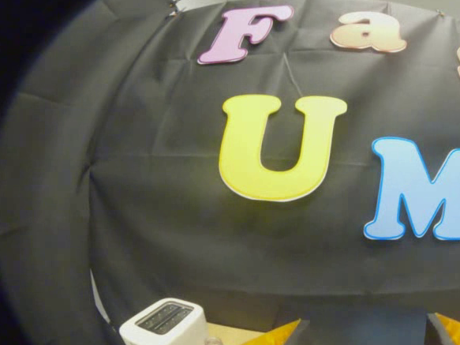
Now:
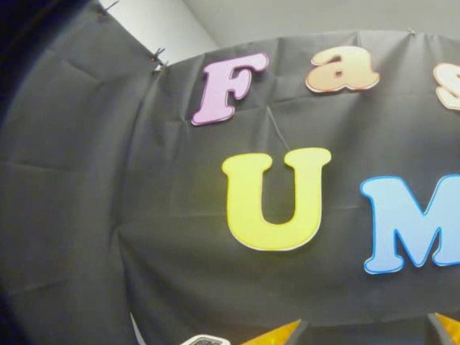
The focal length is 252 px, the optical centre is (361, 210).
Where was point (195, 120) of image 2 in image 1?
[201, 59]
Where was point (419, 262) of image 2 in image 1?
[419, 232]
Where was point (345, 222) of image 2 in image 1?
[350, 179]
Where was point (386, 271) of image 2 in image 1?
[385, 237]
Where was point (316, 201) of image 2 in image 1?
[324, 151]
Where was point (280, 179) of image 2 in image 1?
[287, 124]
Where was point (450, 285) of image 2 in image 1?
[446, 262]
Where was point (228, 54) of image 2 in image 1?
[251, 4]
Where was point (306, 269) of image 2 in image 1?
[300, 227]
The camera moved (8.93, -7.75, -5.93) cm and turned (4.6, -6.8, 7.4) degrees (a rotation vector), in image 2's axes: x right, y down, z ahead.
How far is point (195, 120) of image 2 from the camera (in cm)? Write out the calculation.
Same point in image 1: (201, 59)
Lens distortion: too large to triangulate
Depth ≈ 72.6 cm
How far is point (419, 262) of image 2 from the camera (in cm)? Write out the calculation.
Same point in image 1: (419, 232)
Lens distortion: too large to triangulate
Depth ≈ 75.9 cm
